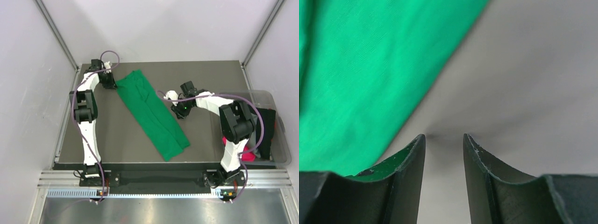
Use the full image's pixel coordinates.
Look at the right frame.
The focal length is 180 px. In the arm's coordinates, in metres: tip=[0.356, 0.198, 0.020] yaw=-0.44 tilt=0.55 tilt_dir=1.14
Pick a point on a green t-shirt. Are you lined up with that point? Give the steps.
Green t-shirt: pixel (355, 70)
Where the gripper would land: (443, 135)
Gap right in the picture ≈ -0.064 m
Gap up in the picture ≈ 0.054 m
Picture right, in the arm's axes = (cos(yaw), sin(yaw)) = (cos(-0.44), sin(-0.44)) = (0.905, -0.426)
Picture up, in the arm's axes = (-sin(yaw), cos(yaw)) = (0.426, 0.905)
Move = gap right × picture right + gap up × picture up = -0.064 × (0.905, -0.426) + 0.054 × (0.426, 0.905) = (-0.035, 0.076) m
Target = tip + move = (0.356, 0.198) + (-0.035, 0.076) = (0.321, 0.274) m
Length of the move = √((-0.035)² + 0.076²) = 0.084 m
Lined up (within 0.02 m)? 0.084 ≥ 0.02, so no
